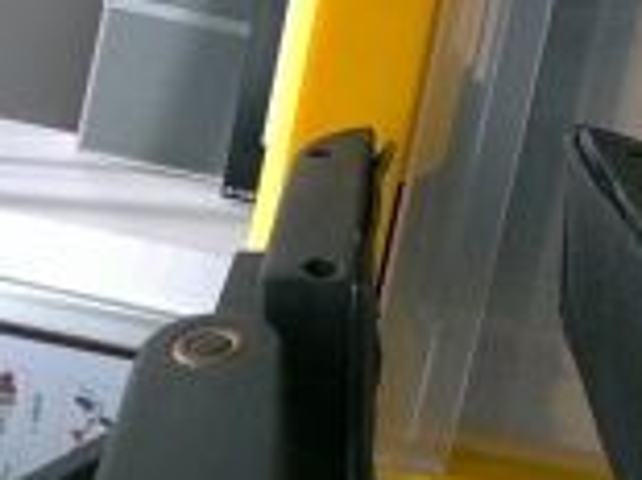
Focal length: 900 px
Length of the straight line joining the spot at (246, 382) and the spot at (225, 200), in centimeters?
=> Approximately 171.3 cm
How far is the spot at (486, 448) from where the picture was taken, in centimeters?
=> Approximately 10.7 cm
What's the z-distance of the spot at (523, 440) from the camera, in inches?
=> Approximately 4.2 in
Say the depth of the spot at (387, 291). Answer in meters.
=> Approximately 0.095 m
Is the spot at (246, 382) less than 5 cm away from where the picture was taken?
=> Nope
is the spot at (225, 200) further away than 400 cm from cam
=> Nope
